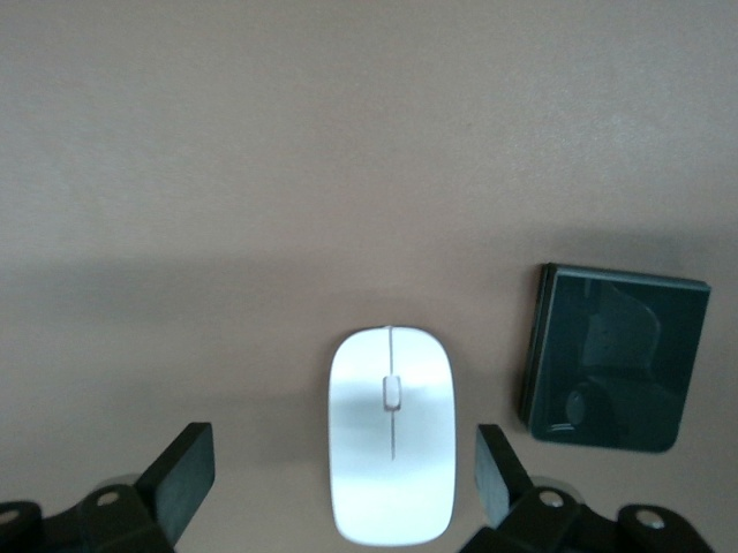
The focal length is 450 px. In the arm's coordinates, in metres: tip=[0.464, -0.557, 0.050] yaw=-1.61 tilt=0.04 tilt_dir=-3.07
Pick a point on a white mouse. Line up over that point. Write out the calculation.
White mouse: pixel (390, 433)
Where the gripper would land: (349, 413)
Gap right in the picture: about 0.018 m
Gap up in the picture: about -0.009 m
Picture right, in the arm's axes = (cos(yaw), sin(yaw)) = (cos(-1.61), sin(-1.61)) = (-0.039, -0.999)
Picture up, in the arm's axes = (-sin(yaw), cos(yaw)) = (0.999, -0.039)
Move = gap right * picture right + gap up * picture up = 0.018 * (-0.039, -0.999) + (-0.009) * (0.999, -0.039) = (-0.010, -0.018) m
Goal = tip + move = (0.464, -0.557) + (-0.010, -0.018) = (0.454, -0.575) m
Distance to move = sqrt((-0.010)^2 + (-0.018)^2) = 0.021 m
Lined up before the move (within 0.02 m)? 0.021 >= 0.02, so no
